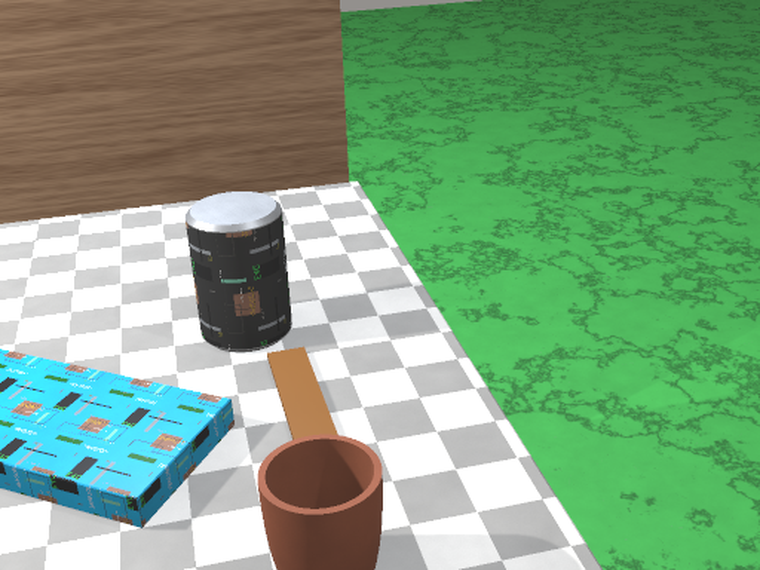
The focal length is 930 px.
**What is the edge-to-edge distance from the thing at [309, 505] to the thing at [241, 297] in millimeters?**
Around 213 mm.

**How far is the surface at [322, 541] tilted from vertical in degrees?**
Around 2°.

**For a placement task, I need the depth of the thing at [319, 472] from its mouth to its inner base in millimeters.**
Around 64 mm.

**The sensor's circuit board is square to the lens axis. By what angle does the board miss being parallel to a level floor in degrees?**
Around 62°.

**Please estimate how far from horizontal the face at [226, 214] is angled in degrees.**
Around 0°.

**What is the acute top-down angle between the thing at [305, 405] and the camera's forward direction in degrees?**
Around 14°.

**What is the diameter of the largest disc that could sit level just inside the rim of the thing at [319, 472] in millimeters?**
Around 58 mm.

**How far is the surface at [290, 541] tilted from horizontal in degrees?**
Around 87°.

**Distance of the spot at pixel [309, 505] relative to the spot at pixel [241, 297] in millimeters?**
Around 221 mm.

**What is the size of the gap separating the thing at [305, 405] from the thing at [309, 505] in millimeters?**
Around 64 mm.

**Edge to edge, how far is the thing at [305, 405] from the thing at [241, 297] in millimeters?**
Around 11 mm.

